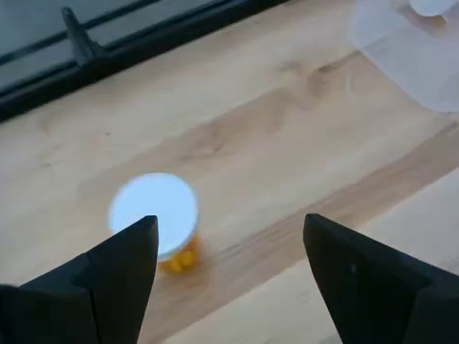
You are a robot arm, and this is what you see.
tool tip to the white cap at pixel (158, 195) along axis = 0.037 meters
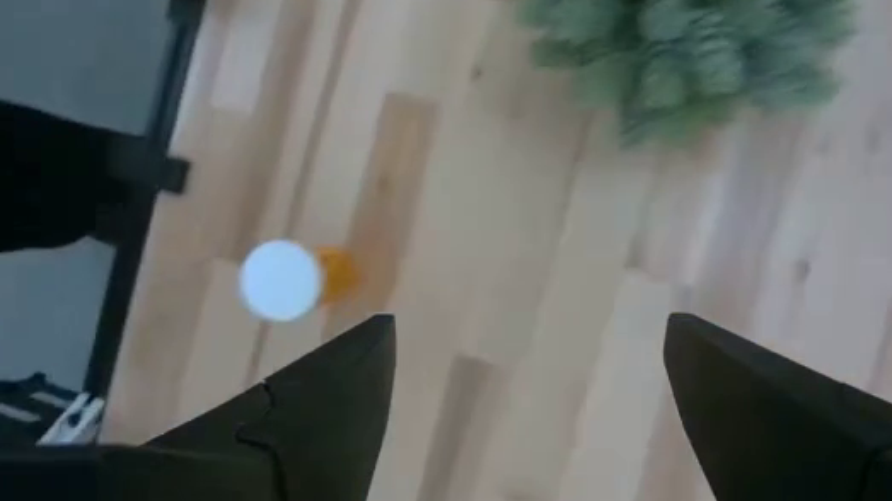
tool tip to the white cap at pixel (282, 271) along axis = 0.189 meters
